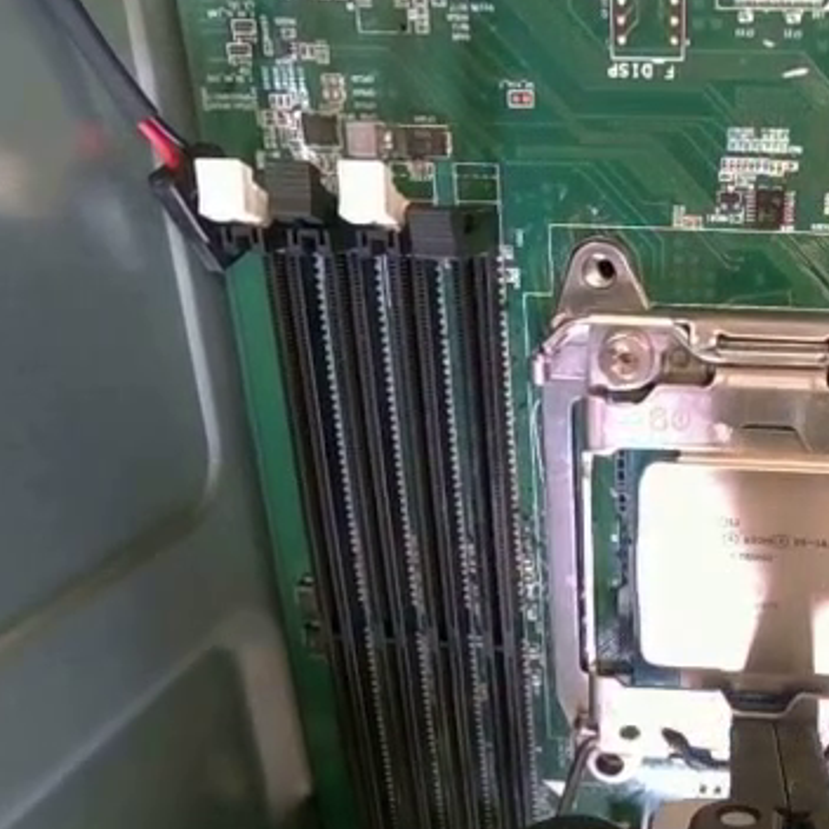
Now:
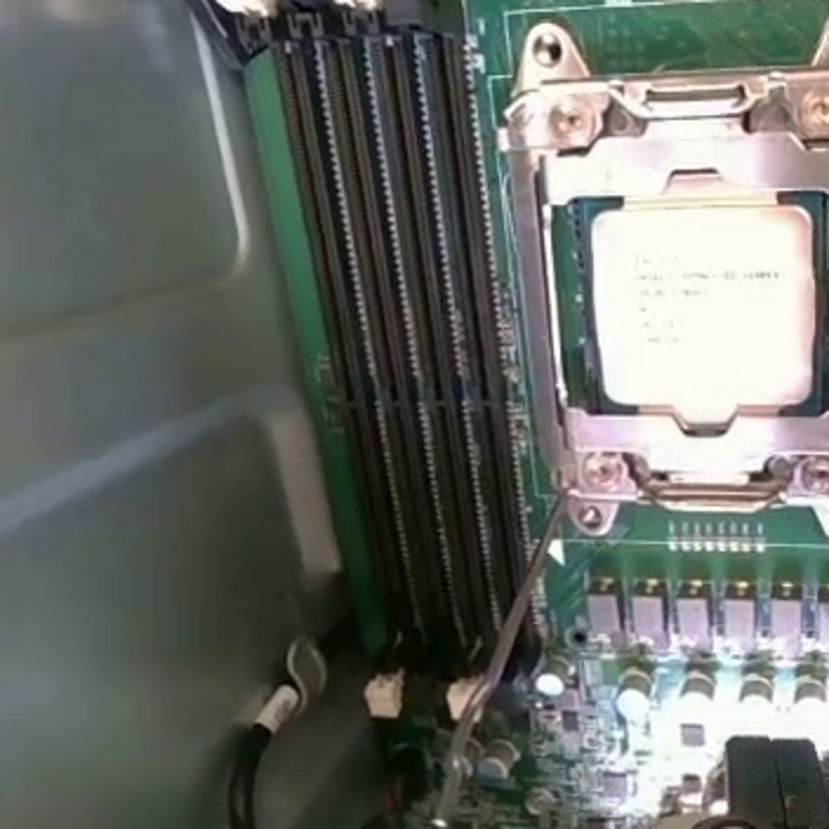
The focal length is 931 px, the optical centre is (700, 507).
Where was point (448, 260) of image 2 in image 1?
[462, 486]
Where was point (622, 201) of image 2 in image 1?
[679, 454]
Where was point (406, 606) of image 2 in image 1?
out of view
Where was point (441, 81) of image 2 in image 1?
[468, 302]
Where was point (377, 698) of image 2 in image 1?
out of view
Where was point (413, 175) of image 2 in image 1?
[427, 400]
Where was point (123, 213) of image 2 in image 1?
[72, 475]
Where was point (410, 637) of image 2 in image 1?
out of view
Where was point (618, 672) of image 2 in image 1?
out of view
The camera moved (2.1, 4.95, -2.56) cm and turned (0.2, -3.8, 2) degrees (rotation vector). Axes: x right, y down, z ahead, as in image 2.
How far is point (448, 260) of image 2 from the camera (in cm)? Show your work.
In image 1: (462, 486)
Lens distortion: small
Corrected for the turn = (462, 486) rotated by (-0.2, 3.8, -2) degrees = (526, 497)
Disparity in y = 497 - 260 = 237 px
Pixels from centre = 497 - 507 = -10 px
Depth = (focal length * move down - pixels from centre * move ahead) / disparity = (931 * 4.95 - (-10) * (-2.56)) / 237 = (4608.45 - 25.6) / 237 = 4582.85 / 237 = 19.3 cm
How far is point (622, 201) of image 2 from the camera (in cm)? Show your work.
In image 1: (679, 454)
Lens distortion: small
Corrected for the turn = (679, 454) rotated by (-0.2, 3.8, -2) degrees = (739, 457)
Disparity in y = 457 - 201 = 256 px
Pixels from centre = 457 - 507 = -50 px
Depth = (focal length * move down - pixels from centre * move ahead) / disparity = (931 * 4.95 - (-50) * (-2.56)) / 256 = (4608.45 - 128) / 256 = 4480.45 / 256 = 17.5 cm
